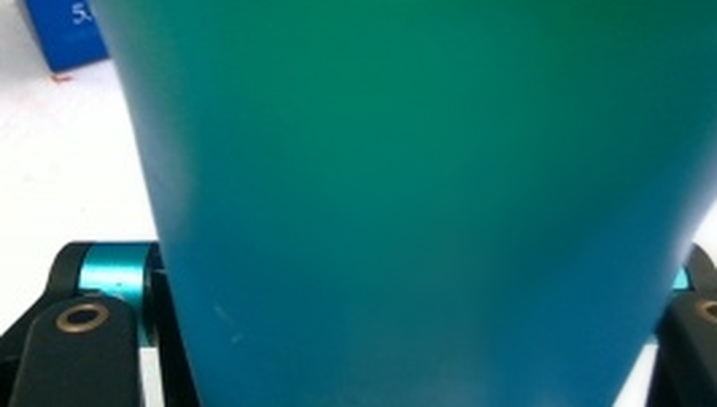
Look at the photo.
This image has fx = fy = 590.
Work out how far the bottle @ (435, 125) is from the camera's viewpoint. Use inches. 1.7 in
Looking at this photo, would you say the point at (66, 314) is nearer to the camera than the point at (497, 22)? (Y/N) N
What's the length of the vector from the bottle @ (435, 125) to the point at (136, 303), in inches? 2.2 in
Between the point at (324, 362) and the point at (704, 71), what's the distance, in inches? 1.7 in
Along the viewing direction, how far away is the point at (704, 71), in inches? 1.7 in
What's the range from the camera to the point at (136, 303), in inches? 3.2 in
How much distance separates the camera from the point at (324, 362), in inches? 2.4 in
